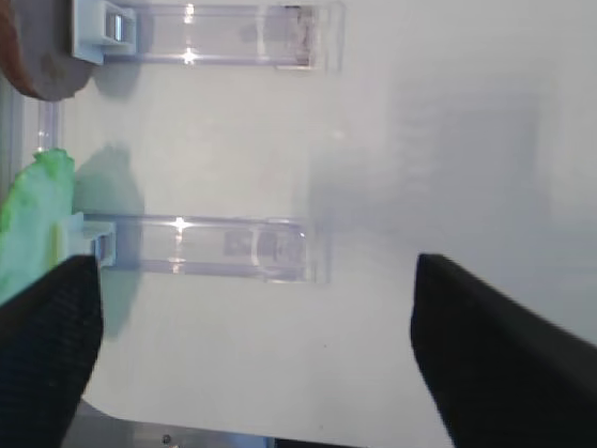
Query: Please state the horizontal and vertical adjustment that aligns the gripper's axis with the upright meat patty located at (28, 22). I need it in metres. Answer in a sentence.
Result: Aligning the claw with the upright meat patty located at (28, 22) in the gripper's own frame takes 0.100 metres left and 0.048 metres up.
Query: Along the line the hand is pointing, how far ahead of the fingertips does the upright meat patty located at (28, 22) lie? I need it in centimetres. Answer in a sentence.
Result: The approach-axis offset between the TCP and the upright meat patty located at (28, 22) is 13.7 centimetres.
